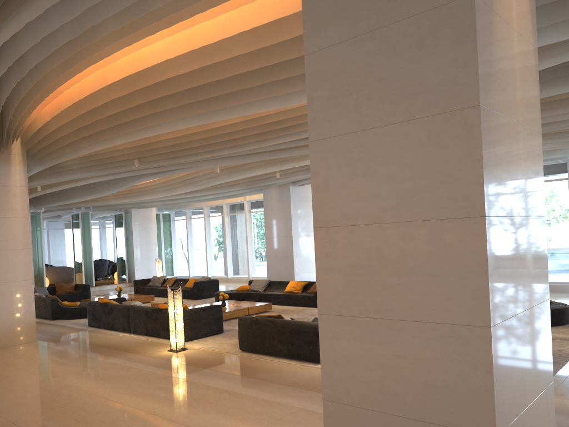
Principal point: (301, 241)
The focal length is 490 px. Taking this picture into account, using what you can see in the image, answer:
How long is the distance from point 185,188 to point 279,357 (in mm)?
9653

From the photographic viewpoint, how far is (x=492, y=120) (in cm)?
291

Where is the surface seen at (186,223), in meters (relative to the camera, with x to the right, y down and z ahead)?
(-5.52, -0.90, 23.61)

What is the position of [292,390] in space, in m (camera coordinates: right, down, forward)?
(-0.11, 1.77, 5.87)

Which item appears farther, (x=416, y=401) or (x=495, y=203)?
(x=416, y=401)

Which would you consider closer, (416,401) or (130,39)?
(416,401)

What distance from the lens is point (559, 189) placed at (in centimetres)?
1327

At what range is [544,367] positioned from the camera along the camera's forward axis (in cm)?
356

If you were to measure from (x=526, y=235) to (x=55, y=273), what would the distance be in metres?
22.9

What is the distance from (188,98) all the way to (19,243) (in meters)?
5.58

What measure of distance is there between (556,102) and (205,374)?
6536 millimetres

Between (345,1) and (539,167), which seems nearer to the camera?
(345,1)

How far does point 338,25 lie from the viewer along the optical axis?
3.36 meters

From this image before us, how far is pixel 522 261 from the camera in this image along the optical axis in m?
3.25

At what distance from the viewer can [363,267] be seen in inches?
130

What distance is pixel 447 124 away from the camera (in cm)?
290

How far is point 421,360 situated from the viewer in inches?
121

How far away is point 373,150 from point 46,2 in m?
2.50

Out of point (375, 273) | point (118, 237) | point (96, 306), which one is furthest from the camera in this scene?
point (118, 237)

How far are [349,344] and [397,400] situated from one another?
48 centimetres

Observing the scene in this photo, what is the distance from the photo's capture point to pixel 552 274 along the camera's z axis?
13468 mm

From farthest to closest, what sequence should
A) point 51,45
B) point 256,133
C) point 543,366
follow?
point 256,133, point 51,45, point 543,366

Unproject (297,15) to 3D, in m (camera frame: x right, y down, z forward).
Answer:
(-0.05, -2.27, 4.94)
